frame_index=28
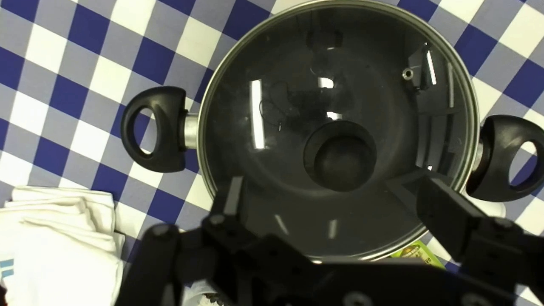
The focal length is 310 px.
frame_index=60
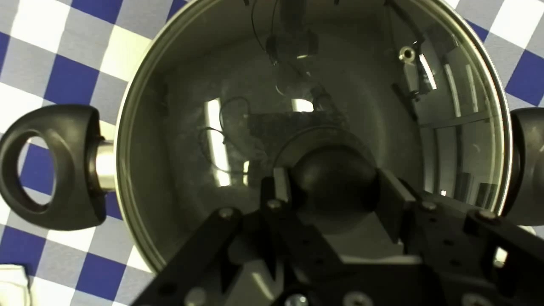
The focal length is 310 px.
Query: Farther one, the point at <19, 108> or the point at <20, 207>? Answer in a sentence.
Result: I think the point at <19, 108>.
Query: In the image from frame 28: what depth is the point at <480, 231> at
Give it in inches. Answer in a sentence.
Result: It's about 4.3 inches away.
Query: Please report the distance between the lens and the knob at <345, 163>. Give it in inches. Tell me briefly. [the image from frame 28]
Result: Somewhere near 9.6 inches.
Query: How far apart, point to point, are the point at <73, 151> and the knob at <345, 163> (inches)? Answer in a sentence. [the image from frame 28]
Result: It's about 14.4 inches.
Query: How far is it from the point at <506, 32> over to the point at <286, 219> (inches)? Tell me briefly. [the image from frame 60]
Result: Close to 12.7 inches.
